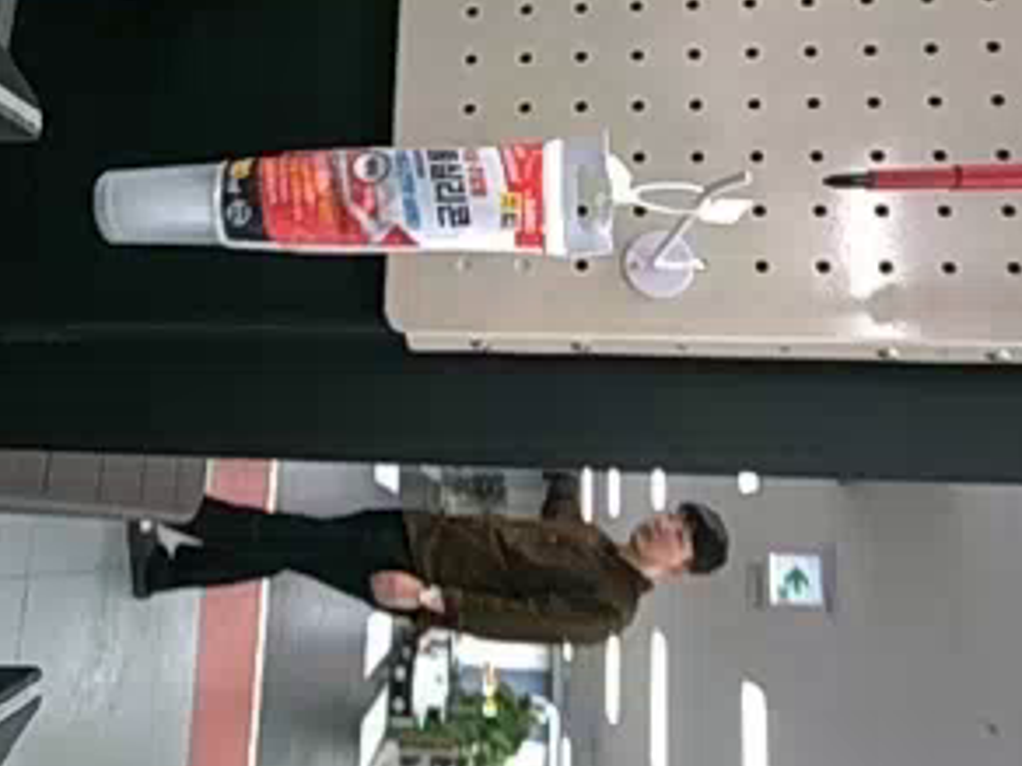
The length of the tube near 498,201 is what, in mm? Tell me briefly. The true length of the tube near 498,201, not its pixel size, is 199 mm.
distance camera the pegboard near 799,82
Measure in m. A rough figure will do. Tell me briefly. The camera sees the pegboard near 799,82 at a depth of 0.39 m.
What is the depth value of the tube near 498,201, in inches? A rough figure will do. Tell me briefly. The range from the camera to the tube near 498,201 is 11 in.
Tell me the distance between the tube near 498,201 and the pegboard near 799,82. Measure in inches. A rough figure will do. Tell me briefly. The estimated distance from the pegboard near 799,82 to the tube near 498,201 is 8 in.
